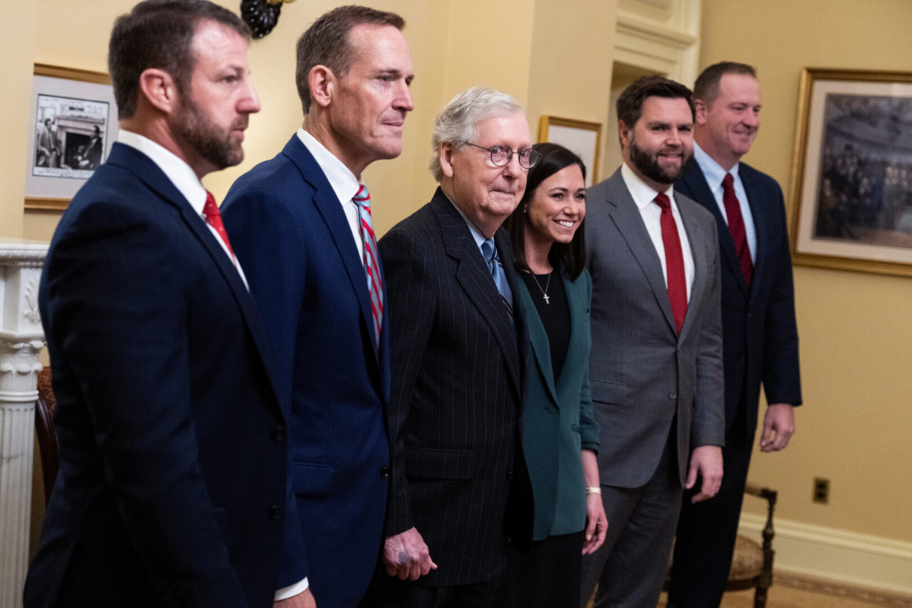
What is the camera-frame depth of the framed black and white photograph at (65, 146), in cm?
262.3
